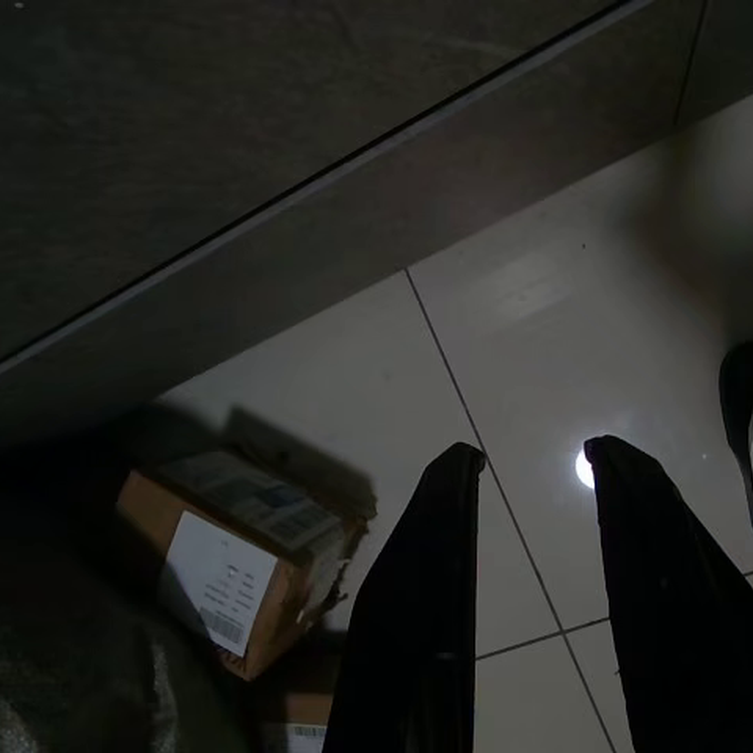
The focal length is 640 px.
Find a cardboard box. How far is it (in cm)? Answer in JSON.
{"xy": [240, 552], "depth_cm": 56.8}
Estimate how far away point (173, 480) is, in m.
0.602
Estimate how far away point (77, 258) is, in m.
0.309
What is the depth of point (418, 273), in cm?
69.5
